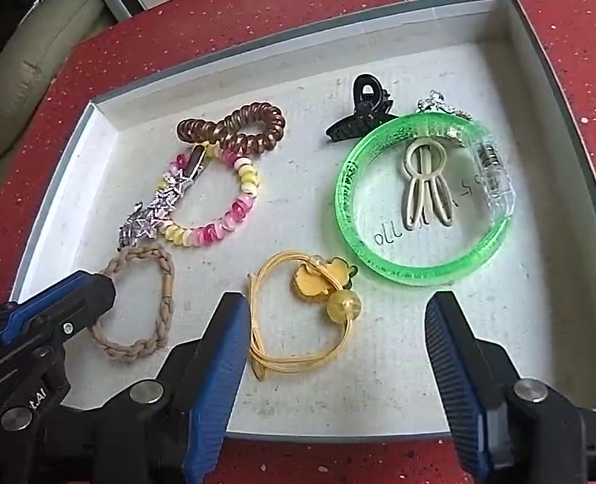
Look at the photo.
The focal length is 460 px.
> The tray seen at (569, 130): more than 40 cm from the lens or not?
No.
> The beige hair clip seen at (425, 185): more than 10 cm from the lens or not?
Yes.
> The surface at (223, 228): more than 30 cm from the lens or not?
No.
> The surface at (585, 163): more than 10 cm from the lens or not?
Yes.
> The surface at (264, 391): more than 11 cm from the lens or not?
Yes.
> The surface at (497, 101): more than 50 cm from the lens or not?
No.
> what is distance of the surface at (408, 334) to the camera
About 16.9 cm.
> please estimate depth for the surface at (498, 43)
Close to 21.9 cm.
